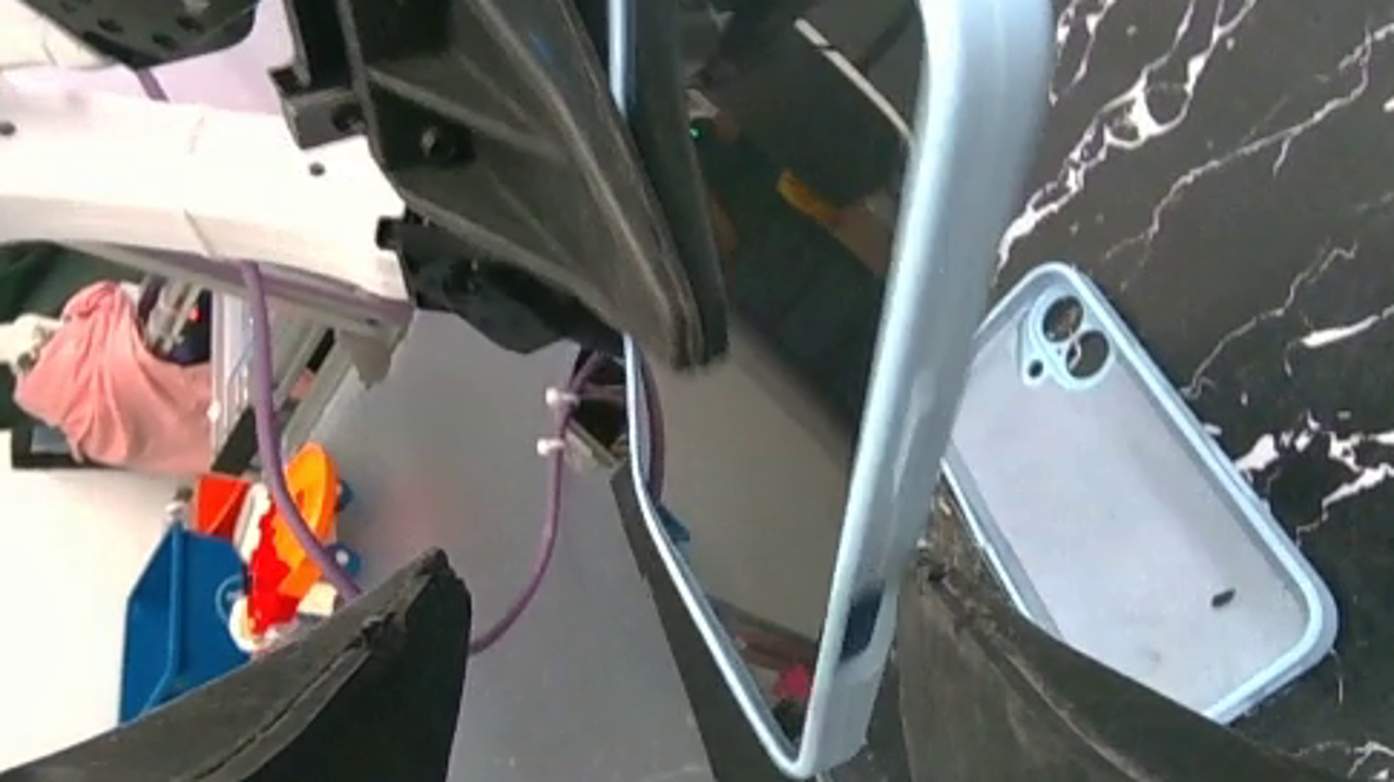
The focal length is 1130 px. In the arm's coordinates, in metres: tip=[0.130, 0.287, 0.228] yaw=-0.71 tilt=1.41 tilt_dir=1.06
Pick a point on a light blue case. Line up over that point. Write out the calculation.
Light blue case: at (1128, 539)
Spot straight below the gripper: (1367, 750)
Gap right in the image ~ -0.049 m
Gap up in the image ~ 0.068 m
Image right, in the arm's axes = (cos(yaw), sin(yaw)) = (cos(-0.71), sin(-0.71)) = (0.758, -0.652)
Image up, in the arm's axes = (-sin(yaw), cos(yaw)) = (0.652, 0.758)
Move = gap right * image right + gap up * image up = -0.049 * (0.758, -0.652) + 0.068 * (0.652, 0.758) = (0.007, 0.083) m
Goal = tip + move = (0.130, 0.287) + (0.007, 0.083) = (0.137, 0.370) m
Distance to move = sqrt(0.007**2 + 0.083**2) = 0.083 m
Lined up already (within 0.02 m)? 0.083 >= 0.02, so no
